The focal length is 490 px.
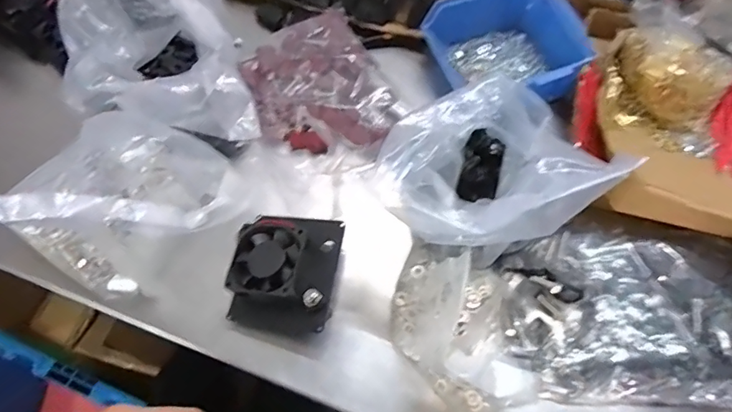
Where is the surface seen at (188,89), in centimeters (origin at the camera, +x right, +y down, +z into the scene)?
(-13.7, -9.0, 37.6)

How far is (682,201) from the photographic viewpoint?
395 mm

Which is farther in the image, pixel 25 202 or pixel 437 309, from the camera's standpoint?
pixel 437 309

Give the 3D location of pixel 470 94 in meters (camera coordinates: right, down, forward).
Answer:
(0.089, -0.094, 0.411)

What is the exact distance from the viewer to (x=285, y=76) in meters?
0.502

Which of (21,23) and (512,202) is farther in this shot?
(21,23)

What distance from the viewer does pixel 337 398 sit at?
401mm

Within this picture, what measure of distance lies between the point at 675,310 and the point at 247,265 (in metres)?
0.359

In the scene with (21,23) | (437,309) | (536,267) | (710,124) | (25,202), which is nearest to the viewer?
(25,202)

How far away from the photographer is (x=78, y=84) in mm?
405

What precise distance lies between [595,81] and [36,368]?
3.316 ft

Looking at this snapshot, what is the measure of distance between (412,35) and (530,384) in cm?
37.7

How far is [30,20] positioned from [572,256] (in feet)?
1.976

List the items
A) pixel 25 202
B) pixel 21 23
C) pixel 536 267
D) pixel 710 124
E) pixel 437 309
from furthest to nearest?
pixel 21 23
pixel 710 124
pixel 536 267
pixel 437 309
pixel 25 202

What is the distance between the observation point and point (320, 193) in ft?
1.543

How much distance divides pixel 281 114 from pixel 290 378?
247mm

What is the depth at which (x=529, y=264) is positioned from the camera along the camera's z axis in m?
0.423

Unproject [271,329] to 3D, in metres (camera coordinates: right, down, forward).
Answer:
(-0.081, 0.106, 0.418)

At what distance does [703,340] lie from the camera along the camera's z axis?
1.284 feet

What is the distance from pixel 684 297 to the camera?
15.87 inches

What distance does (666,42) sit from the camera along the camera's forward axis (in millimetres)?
470

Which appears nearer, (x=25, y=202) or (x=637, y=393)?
(x=25, y=202)
